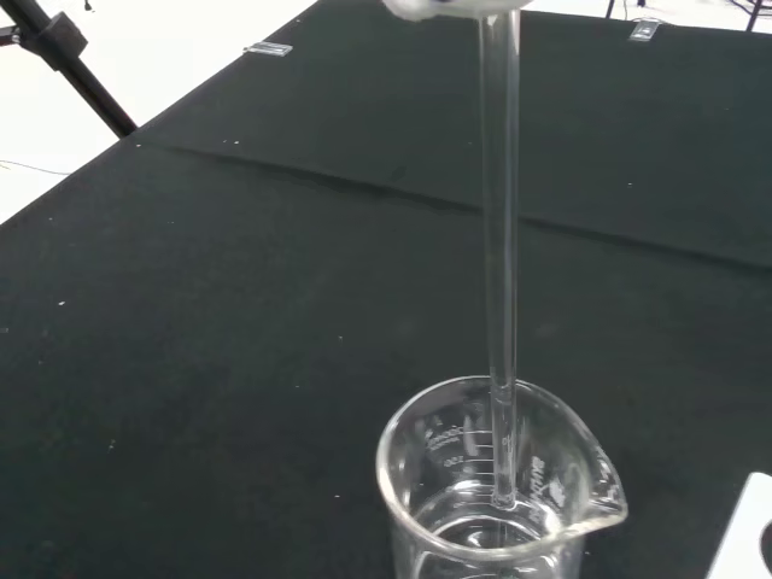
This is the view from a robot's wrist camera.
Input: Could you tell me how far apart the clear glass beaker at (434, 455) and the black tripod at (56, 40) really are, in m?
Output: Approximately 0.480 m.
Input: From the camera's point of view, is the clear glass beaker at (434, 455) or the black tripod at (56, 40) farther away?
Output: The black tripod.
